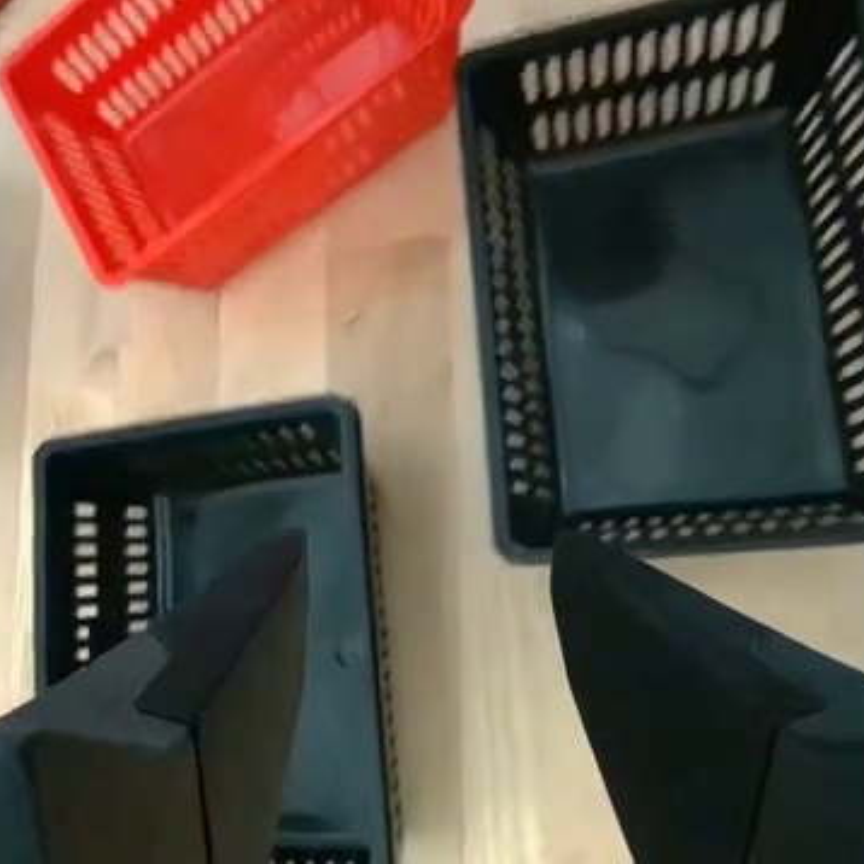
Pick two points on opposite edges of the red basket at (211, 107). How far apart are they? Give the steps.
Real span: about 13.7 cm
Edge pixels: (27, 142), (409, 142)
Span in pixels = 409 - 27 = 382 px
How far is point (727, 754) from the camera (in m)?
0.07
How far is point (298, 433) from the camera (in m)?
0.24
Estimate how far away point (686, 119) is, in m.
0.25
